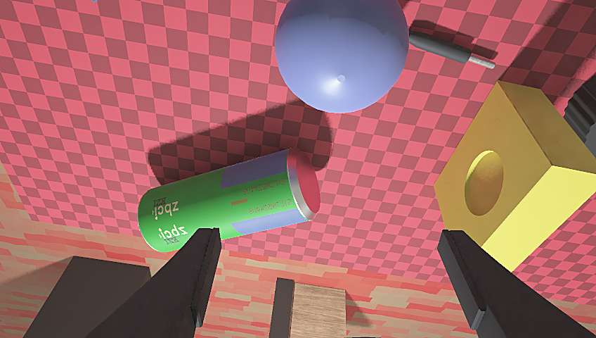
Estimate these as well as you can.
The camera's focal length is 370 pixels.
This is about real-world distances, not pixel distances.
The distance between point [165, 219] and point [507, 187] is 22.3 cm.
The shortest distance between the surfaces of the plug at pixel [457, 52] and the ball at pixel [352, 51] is 1.4 cm.
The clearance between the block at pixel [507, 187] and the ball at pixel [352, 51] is 7.1 cm.
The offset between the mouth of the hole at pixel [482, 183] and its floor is 0.3 cm.
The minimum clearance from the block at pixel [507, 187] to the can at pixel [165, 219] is 8.8 cm.
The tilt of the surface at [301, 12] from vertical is 27°.
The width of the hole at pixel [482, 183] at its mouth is 4.0 cm.
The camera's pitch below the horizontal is 48°.
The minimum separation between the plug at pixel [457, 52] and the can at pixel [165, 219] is 9.8 cm.
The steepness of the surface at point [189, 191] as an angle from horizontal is 74°.
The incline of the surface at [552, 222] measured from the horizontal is 0°.
